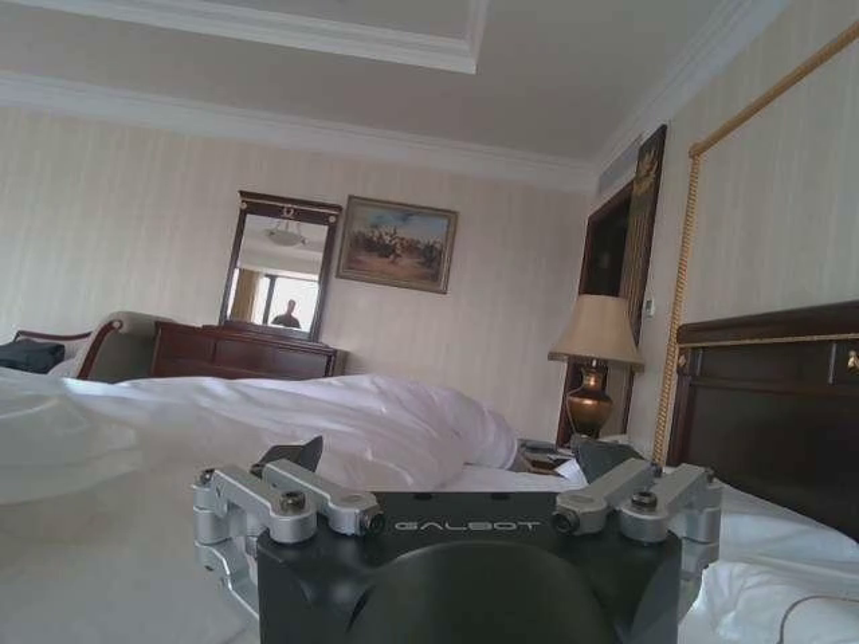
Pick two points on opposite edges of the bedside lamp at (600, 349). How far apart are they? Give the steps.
Real size ≈ 59.0 cm
Endpoints: (568, 415), (625, 301)
Size in the image = √((625 − 568)² + (415 − 301)²) = 127 px
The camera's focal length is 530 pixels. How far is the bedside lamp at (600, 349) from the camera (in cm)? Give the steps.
Distance from the camera = focal length × real size / size in the image = 530 × 59.0 / 127 = 246.2 cm
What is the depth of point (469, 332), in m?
3.763
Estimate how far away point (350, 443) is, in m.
0.974
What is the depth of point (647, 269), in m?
2.591
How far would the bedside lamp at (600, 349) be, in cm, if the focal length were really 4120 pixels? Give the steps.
Distance from the camera = focal length × real size / size in the image = 4120 × 59.0 / 127 = 1914.0 cm
